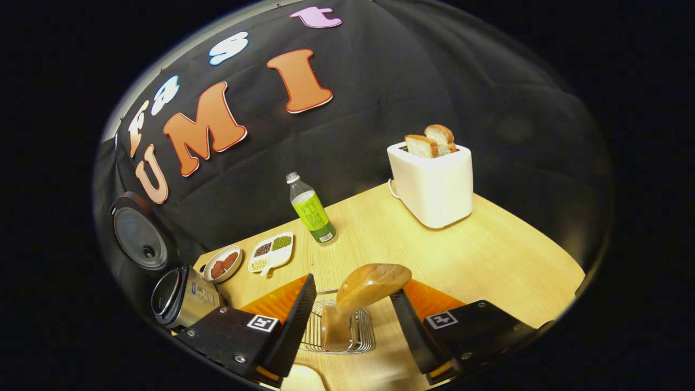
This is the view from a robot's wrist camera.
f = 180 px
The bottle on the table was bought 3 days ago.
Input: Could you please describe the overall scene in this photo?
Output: A two-jawed gripper is holding a piece of bread above a wire rack on a light wooden table. Around the table are a white toaster with bread in it, a bottle with a green label, a divided dish and a plate of food. Colourful letters are fixed to the dark cloth backdrop behind the table.
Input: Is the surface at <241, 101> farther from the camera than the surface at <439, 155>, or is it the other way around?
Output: surface at <241, 101>
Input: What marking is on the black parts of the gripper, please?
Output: A small white square logo
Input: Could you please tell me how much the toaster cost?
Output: I can't tell the toaster's price from the photo.
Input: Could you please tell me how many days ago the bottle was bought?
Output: 3 days ago
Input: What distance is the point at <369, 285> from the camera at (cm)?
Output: 9.5
